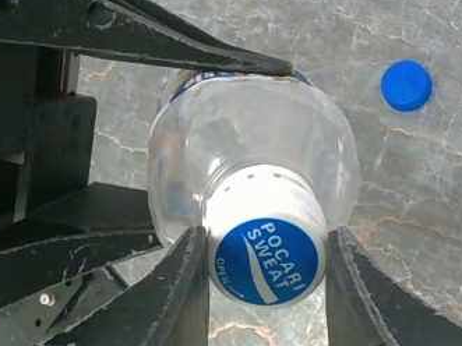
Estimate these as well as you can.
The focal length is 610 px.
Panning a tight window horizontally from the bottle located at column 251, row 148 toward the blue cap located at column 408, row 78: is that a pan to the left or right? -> right
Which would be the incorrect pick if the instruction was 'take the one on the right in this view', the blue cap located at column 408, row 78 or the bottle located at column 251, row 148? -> the bottle
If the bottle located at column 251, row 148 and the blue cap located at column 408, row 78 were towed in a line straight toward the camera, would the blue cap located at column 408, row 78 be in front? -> no
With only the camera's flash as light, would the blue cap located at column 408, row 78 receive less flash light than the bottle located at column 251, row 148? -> yes
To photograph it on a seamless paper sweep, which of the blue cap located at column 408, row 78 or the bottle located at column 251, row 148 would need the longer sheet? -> the bottle
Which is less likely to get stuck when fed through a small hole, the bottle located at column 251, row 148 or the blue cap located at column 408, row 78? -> the blue cap
